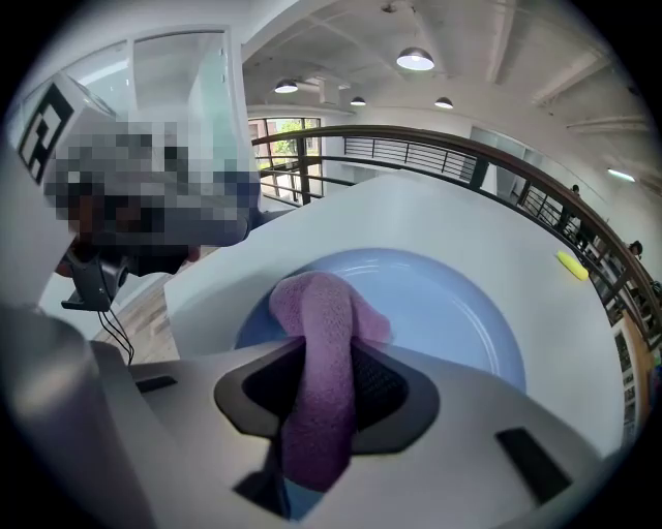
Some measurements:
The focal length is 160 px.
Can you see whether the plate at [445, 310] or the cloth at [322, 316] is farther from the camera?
The plate is farther.
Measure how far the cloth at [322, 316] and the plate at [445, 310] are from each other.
Close to 141 millimeters.
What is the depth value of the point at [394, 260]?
Approximately 188 millimeters.
